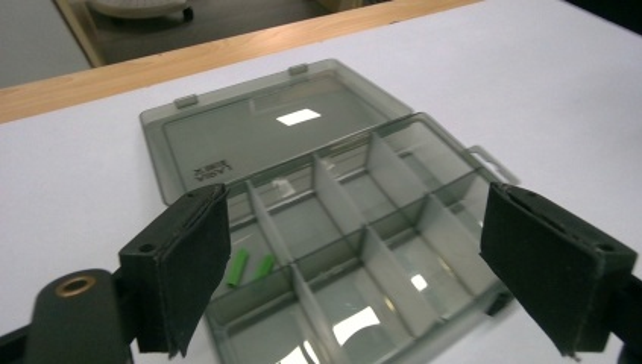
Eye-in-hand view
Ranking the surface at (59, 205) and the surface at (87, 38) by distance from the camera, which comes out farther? The surface at (87, 38).
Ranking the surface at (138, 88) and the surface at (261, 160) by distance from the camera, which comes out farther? The surface at (138, 88).
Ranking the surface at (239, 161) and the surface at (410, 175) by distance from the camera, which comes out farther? The surface at (239, 161).
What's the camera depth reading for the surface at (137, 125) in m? 0.297 m.
